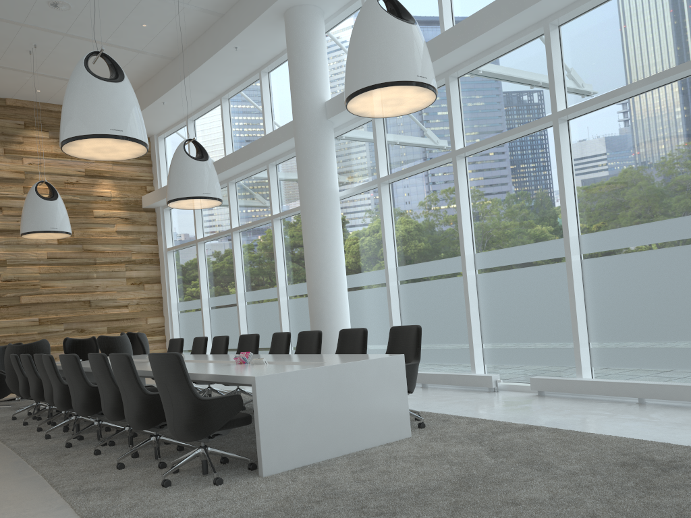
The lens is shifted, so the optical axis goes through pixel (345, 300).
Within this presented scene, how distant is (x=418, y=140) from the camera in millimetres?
8815

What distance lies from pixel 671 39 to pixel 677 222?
1784mm

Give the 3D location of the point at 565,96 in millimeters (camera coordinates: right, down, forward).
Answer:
(2507, -2333, 6830)

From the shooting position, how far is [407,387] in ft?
18.4

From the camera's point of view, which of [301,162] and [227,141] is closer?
[301,162]

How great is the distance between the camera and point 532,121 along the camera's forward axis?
721cm

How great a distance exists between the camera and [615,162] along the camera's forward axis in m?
6.37

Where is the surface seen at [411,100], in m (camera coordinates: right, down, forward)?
(0.62, -1.89, 5.63)

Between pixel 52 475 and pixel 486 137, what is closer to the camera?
pixel 52 475

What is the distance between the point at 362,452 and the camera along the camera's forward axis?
4802 millimetres

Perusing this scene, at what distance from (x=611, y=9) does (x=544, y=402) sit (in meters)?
4.23

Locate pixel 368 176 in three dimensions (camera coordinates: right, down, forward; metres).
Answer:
(0.37, -2.03, 9.78)

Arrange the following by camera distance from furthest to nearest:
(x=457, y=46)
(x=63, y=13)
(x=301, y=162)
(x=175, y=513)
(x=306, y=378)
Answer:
(x=63, y=13)
(x=301, y=162)
(x=457, y=46)
(x=306, y=378)
(x=175, y=513)

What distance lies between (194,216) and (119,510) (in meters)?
11.1

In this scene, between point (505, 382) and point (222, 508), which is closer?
point (222, 508)

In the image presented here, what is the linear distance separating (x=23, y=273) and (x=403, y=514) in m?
13.0

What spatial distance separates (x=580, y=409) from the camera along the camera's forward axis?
19.3 feet

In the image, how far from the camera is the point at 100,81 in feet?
19.8

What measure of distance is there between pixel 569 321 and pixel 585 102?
7.96ft

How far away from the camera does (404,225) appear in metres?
9.16

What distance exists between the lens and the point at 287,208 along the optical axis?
1167 centimetres

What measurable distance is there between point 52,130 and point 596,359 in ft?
43.0

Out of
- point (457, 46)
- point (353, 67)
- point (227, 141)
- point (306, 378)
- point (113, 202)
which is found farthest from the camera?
point (113, 202)
